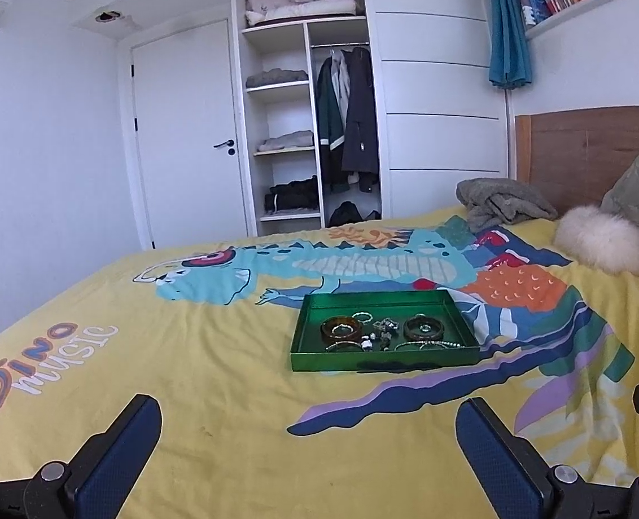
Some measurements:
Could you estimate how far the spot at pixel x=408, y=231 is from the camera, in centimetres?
131.1 centimetres

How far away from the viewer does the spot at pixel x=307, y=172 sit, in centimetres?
231.0 centimetres

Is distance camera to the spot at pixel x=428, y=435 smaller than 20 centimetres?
nope

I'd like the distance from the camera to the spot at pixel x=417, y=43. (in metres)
1.546 metres

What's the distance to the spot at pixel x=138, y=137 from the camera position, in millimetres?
2366 millimetres

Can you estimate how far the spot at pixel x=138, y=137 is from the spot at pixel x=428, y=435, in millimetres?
2803 millimetres

